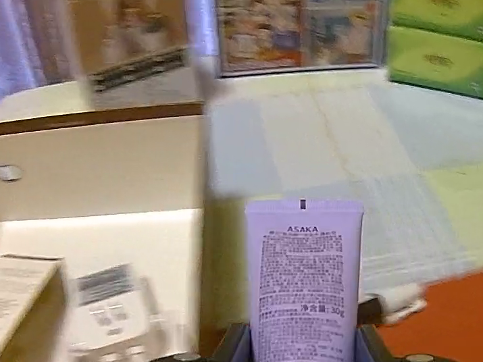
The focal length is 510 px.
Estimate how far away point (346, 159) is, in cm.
53.1
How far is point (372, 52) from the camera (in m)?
0.66
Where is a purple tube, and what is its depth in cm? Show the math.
Pixel: (302, 245)
Opposite edges: (252, 336), (353, 336)
Span in pixels = 353 - 252 = 101 px
Physical span ≈ 3.0 cm
Depth = focal length * physical span / span in pixels = 510 * 3.0 / 101 = 15.1 cm
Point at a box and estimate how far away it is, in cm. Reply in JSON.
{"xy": [122, 7], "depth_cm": 46.2}
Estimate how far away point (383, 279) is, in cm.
41.3
